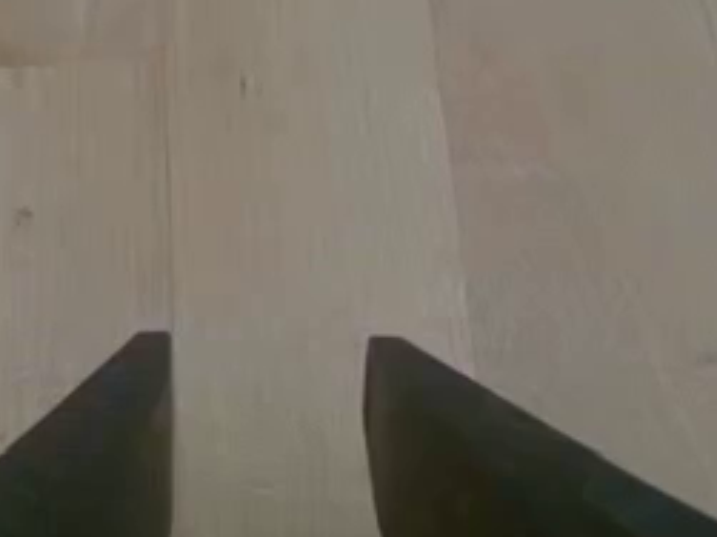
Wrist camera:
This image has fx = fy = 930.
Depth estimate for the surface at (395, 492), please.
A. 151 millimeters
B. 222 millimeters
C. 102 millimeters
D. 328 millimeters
C
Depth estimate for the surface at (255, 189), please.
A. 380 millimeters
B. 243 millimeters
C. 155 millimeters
C
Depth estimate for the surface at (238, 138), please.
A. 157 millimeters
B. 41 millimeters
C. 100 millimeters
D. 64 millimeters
A
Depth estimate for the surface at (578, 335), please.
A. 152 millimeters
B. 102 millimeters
A
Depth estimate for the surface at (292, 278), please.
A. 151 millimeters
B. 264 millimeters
A
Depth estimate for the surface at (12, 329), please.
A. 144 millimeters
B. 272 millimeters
A
